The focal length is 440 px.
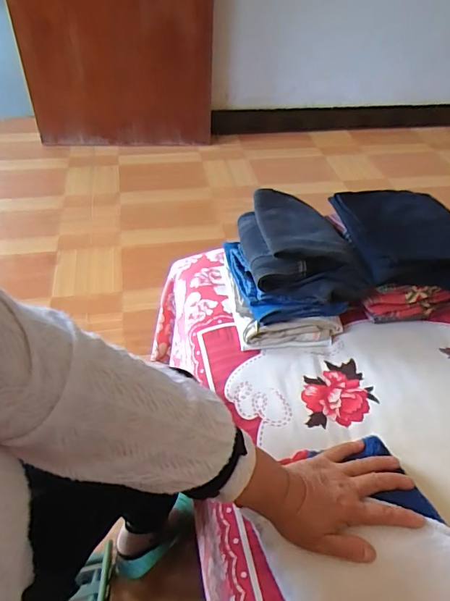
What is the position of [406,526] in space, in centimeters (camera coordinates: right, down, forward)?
(18.8, 23.3, 46.0)

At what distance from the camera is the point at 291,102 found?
199.3cm

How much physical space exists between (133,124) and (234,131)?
0.47 metres

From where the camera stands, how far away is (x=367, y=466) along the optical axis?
0.50 meters

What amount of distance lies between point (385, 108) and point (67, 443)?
220.6cm

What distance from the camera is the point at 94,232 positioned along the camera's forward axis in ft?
5.14

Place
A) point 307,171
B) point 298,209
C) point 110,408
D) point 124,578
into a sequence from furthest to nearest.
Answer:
point 307,171 → point 124,578 → point 298,209 → point 110,408

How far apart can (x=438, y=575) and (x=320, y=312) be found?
36.4 centimetres

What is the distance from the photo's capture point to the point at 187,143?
198.3 centimetres

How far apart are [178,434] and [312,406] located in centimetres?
28.9

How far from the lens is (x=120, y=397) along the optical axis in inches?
14.01

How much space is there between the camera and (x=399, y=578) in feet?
1.44

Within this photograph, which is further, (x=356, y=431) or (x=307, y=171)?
(x=307, y=171)

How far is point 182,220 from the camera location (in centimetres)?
162.5

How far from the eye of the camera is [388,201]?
0.77 metres

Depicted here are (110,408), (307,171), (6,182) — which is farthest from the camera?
(307,171)

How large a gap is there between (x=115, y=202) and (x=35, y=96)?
30.51 inches

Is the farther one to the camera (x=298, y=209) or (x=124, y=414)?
(x=298, y=209)

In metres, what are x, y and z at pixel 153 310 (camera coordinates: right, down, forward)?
(-0.213, 0.031, 1.319)

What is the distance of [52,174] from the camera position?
1721 millimetres

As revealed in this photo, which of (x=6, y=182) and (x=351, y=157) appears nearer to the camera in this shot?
(x=6, y=182)

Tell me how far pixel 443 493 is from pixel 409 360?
0.20 m

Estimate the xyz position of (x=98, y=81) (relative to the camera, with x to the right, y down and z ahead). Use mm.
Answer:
(-549, -946, 1922)
